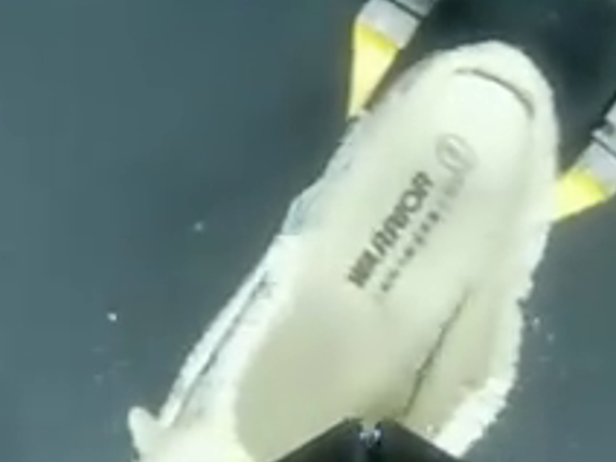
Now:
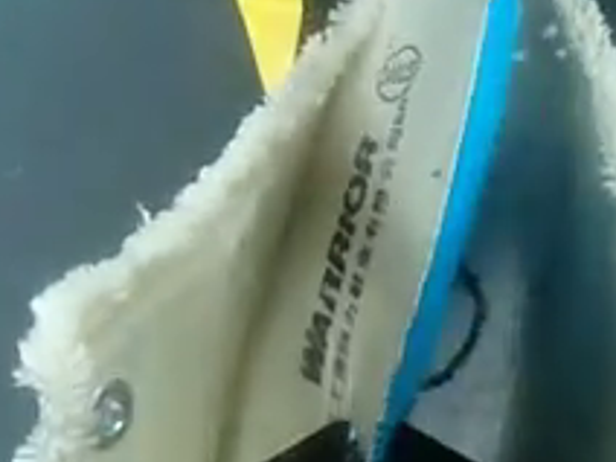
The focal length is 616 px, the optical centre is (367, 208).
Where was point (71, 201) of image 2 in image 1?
[173, 94]
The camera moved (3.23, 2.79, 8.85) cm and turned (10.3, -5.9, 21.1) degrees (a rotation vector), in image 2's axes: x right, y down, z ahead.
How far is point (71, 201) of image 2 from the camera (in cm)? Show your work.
Same point in image 1: (173, 94)
Lens distortion: too large to triangulate
Depth by eye ~ 18.1 cm
